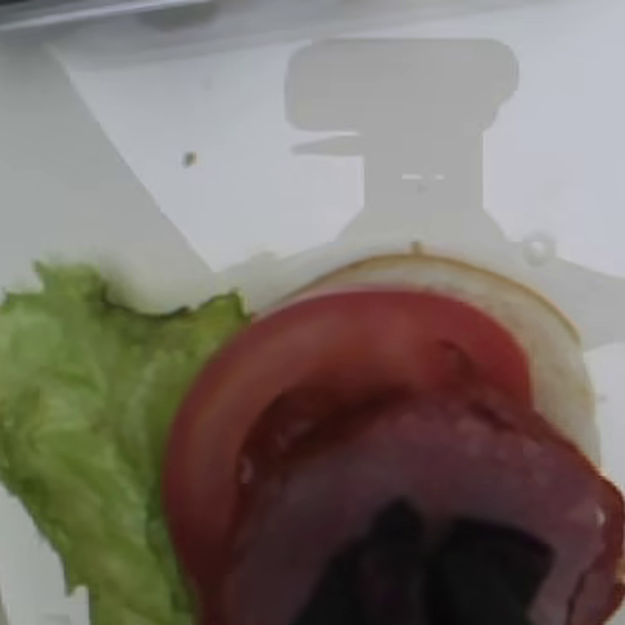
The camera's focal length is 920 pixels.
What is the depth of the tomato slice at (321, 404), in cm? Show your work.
Real size: about 5.8 cm
Endpoints: (165, 497), (479, 312)
Apparent size = sqrt((479 - 165)^2 + (497 - 312)^2) = 364 px
Distance from the camera = focal length * real size / apparent size = 920 * 5.8 / 364 = 14.7 cm
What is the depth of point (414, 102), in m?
0.16
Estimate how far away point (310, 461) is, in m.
0.13
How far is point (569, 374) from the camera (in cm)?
15.7
